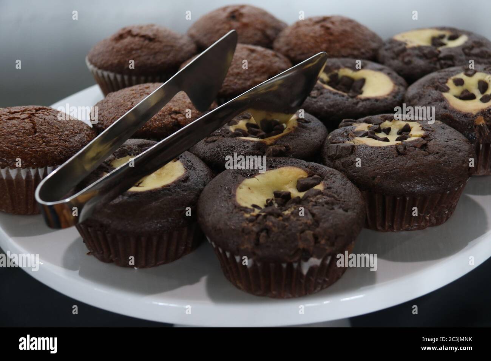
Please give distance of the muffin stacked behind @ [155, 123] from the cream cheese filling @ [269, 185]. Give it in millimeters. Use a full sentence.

A string stretched from the muffin stacked behind @ [155, 123] to the cream cheese filling @ [269, 185] would measure 93 mm.

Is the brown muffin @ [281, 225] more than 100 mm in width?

No

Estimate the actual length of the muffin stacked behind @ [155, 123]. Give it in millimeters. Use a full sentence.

The overall length of the muffin stacked behind @ [155, 123] works out to 69 mm.

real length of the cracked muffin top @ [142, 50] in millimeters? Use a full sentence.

The longest measurement of the cracked muffin top @ [142, 50] is around 78 mm.

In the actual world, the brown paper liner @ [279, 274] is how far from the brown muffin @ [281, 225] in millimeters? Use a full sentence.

Measured in 3D, the distance from the brown paper liner @ [279, 274] to the brown muffin @ [281, 225] is 23 mm.

